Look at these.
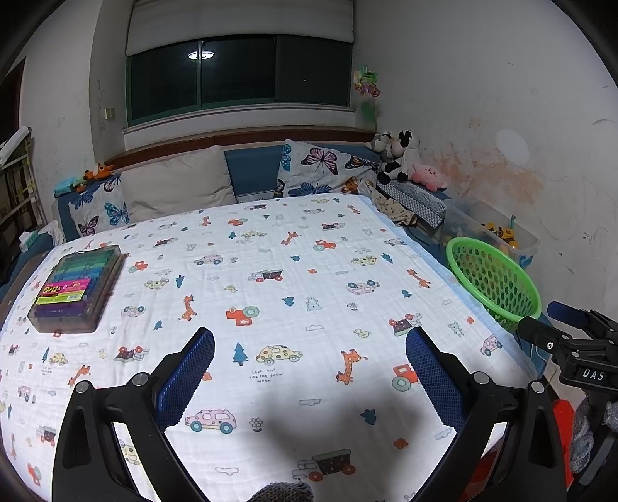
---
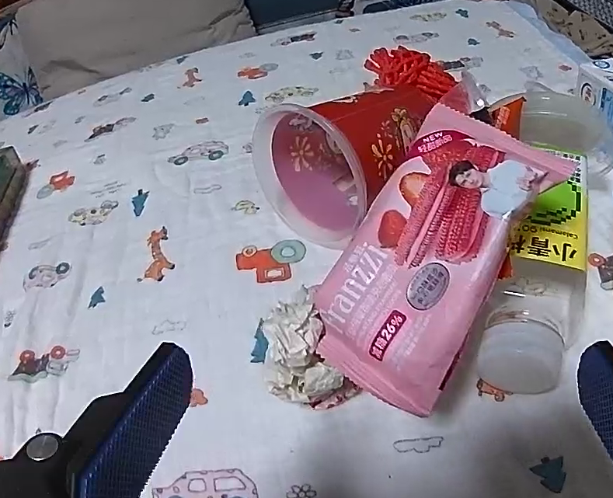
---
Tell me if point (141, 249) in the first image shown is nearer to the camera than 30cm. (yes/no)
No.
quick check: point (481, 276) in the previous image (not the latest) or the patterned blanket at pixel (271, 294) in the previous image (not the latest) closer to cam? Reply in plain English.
Should be the patterned blanket at pixel (271, 294) in the previous image (not the latest).
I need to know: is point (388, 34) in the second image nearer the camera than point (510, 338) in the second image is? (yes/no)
No.
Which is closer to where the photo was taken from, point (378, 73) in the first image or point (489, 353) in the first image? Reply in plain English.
Point (489, 353) in the first image, it seems.
